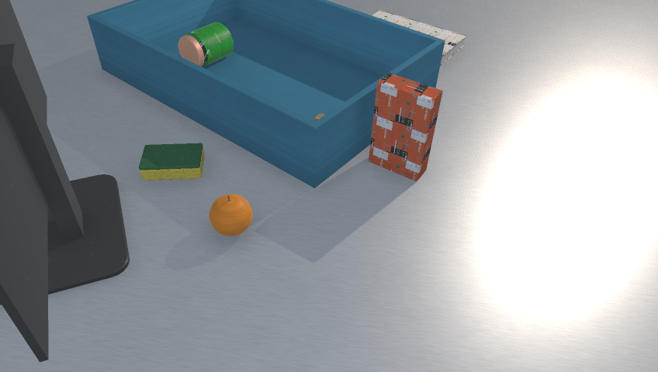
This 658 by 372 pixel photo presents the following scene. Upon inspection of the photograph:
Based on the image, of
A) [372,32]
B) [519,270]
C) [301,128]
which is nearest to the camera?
[519,270]

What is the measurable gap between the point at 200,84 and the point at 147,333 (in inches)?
17.67

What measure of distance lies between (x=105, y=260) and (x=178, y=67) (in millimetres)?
381

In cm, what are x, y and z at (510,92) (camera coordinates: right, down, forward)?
(39.0, -20.1, 108.7)

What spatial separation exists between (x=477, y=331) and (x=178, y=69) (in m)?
0.66

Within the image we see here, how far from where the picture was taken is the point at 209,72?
0.87 meters

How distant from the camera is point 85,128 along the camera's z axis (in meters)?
0.94

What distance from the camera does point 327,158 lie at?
820mm

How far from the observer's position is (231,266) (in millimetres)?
703

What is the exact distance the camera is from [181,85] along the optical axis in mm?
930

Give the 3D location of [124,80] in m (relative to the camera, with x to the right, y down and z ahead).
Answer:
(-0.429, -0.222, 1.060)

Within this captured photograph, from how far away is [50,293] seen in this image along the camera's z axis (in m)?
0.66

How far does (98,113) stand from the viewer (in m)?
0.97

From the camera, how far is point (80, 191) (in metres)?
0.79

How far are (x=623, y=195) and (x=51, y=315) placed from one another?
2.886 feet

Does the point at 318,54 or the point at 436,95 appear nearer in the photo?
the point at 436,95
